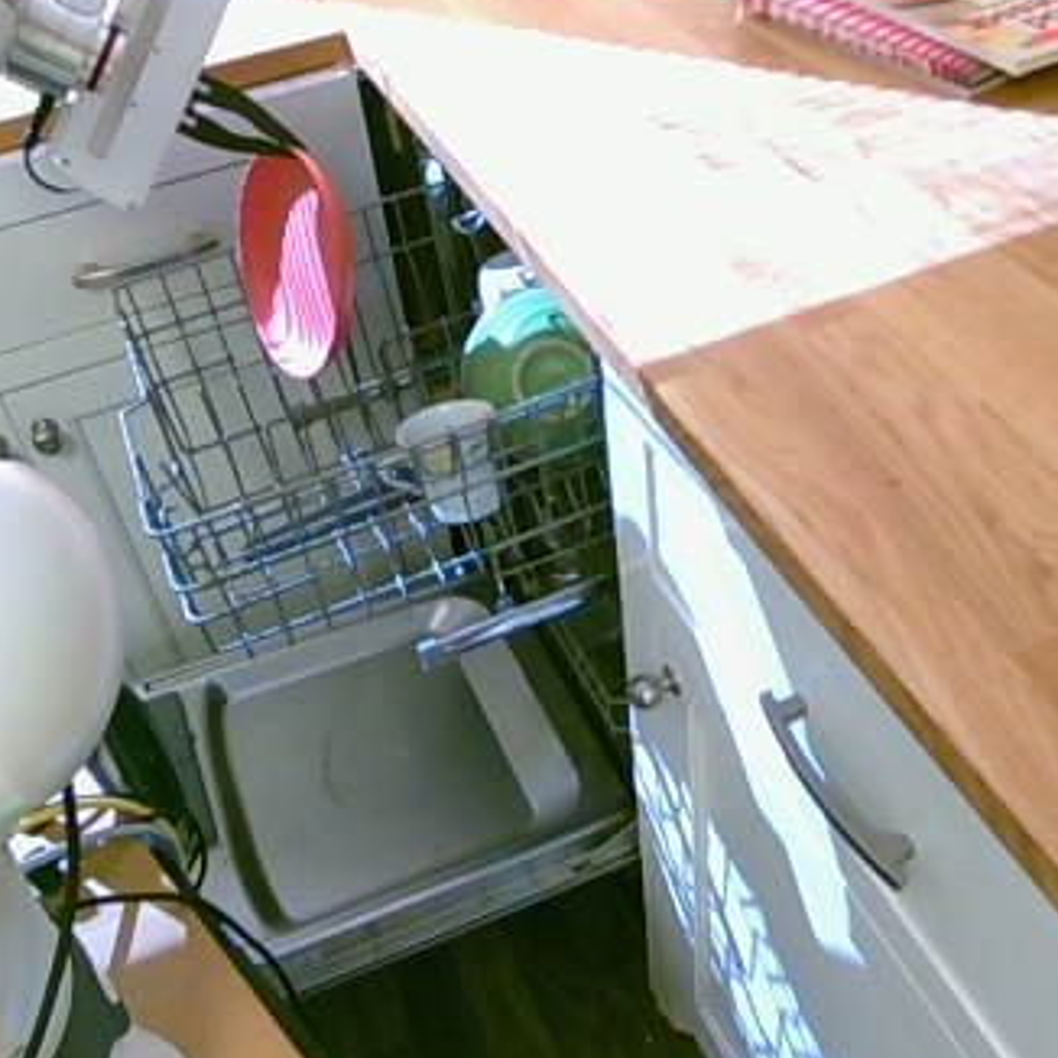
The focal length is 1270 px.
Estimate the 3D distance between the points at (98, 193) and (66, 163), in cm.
3.1
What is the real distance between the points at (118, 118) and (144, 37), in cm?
6.5
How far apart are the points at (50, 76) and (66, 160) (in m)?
0.063
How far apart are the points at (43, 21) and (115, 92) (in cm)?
7.3
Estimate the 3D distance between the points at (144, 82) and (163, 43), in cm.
3.3
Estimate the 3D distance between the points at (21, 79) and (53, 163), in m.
0.064
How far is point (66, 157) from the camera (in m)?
0.957
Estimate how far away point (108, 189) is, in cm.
97.3
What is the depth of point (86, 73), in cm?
94.4
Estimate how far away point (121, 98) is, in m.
0.967
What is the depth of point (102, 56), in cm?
94.1
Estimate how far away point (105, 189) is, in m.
0.972
